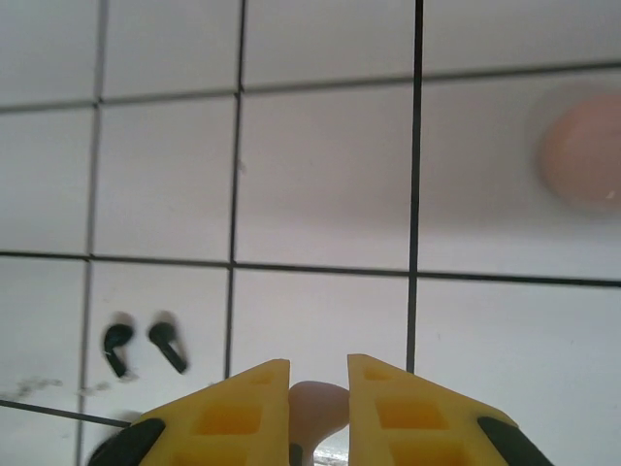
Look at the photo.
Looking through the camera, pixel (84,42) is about 25.1 cm away.
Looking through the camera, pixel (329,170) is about 20.6 cm away.
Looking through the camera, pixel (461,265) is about 18.7 cm away.
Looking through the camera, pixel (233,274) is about 21.8 cm away.
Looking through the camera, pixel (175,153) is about 23.0 cm away.
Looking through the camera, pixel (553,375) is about 17.5 cm away.
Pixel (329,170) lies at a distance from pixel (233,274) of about 7.9 cm.
